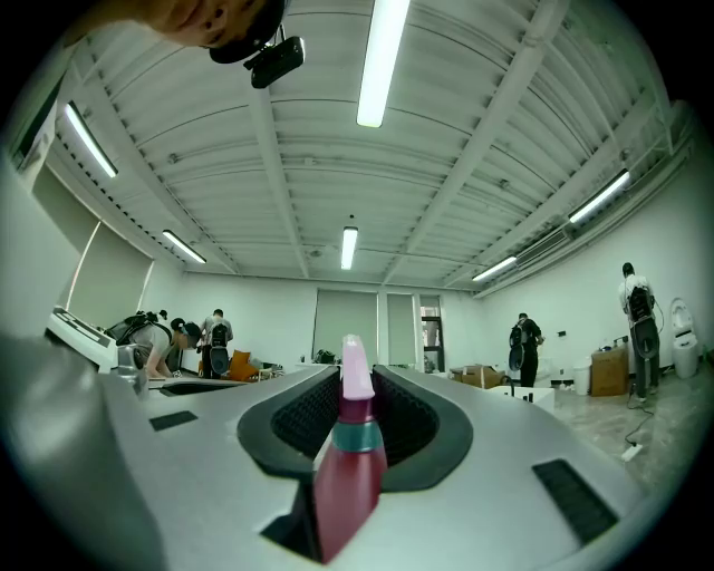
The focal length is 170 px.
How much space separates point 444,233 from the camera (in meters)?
2.581

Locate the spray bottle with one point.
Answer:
(349,470)

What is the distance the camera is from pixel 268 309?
3.812 metres

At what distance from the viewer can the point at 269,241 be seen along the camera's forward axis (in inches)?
112.05

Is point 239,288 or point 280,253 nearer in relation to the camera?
point 280,253

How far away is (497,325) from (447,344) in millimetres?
1513

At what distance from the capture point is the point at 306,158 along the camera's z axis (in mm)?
1441

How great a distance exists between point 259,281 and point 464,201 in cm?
460.5

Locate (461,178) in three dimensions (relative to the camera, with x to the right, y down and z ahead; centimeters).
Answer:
(107.8, -108.2, 139.3)

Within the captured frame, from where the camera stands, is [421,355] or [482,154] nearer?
[482,154]

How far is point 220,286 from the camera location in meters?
3.792

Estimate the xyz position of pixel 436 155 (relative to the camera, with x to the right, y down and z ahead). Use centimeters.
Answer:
(82.1, -131.4, 137.0)

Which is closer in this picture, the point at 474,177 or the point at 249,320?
the point at 474,177

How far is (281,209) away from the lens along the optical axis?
74.45 inches

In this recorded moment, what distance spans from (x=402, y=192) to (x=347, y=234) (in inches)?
34.47

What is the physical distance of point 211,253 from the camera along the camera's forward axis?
2.837 meters

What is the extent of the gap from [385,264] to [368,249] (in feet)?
3.013

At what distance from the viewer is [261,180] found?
1.672 m
